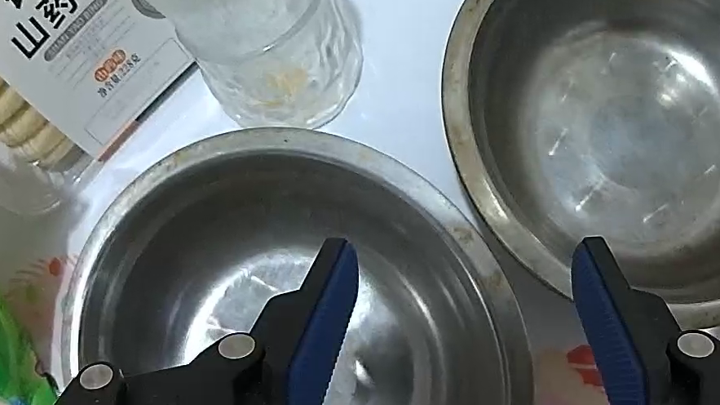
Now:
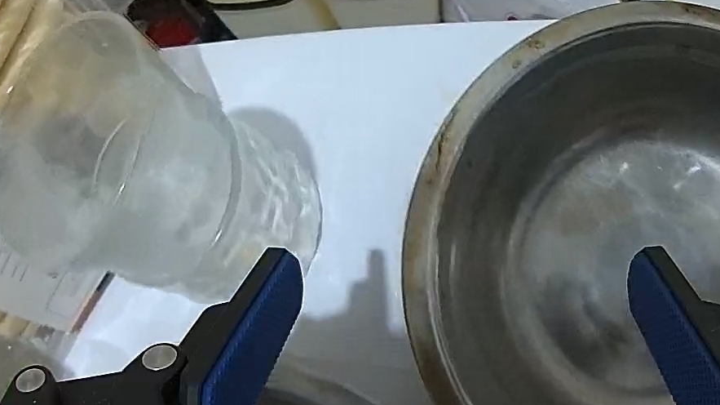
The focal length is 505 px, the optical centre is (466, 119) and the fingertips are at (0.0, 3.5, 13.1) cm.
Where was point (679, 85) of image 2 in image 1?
out of view
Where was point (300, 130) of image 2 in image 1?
out of view
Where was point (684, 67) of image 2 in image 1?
out of view
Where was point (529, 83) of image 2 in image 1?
out of view
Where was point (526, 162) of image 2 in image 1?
[539, 30]
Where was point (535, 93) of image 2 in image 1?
out of view
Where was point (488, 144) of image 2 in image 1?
[509, 11]
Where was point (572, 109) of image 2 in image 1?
out of view
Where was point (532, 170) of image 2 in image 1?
[542, 38]
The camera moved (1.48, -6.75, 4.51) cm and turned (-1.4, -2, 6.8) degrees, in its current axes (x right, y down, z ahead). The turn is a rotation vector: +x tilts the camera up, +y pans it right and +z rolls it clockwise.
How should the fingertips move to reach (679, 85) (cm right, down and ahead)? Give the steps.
Same point in image 1: out of view, so can't triangulate
Depth by eye ≈ 18.7 cm
Right of the camera ≈ 8.5 cm
Down from the camera ≈ -1.3 cm
Offset = (right, down, depth) - fingertips = (8.5, -1.3, 18.7) - (0.0, 3.5, 13.1) = (8.5, -4.8, 5.6) cm
Is that point where the fingertips would close? no
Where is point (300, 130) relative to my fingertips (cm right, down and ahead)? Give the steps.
Same point in image 1: out of view, so can't triangulate
Depth by eye ≈ 22.0 cm
Right of the camera ≈ -7.5 cm
Down from the camera ≈ 0.5 cm
Offset = (right, down, depth) - fingertips = (-7.5, 0.5, 22.0) - (0.0, 3.5, 13.1) = (-7.5, -3.0, 8.9) cm
Is that point where the fingertips would close? no
